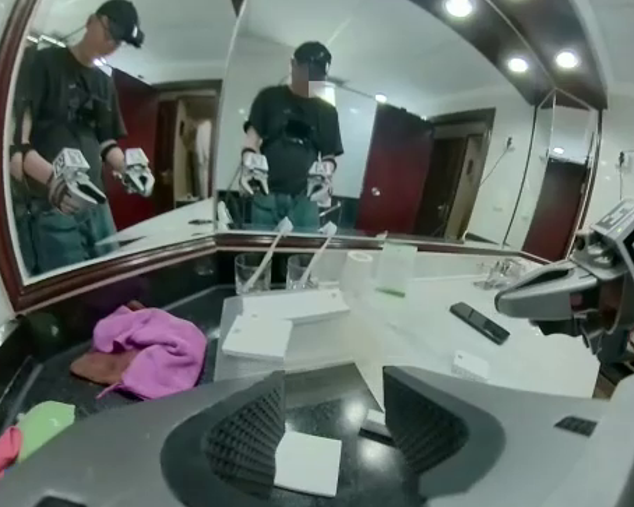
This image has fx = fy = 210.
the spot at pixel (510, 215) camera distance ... 1.17 metres
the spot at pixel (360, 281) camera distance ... 0.51 metres
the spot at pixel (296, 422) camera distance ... 0.22 metres
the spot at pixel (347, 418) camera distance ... 0.22 metres
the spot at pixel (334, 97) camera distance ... 1.73 metres
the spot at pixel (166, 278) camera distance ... 0.36 metres
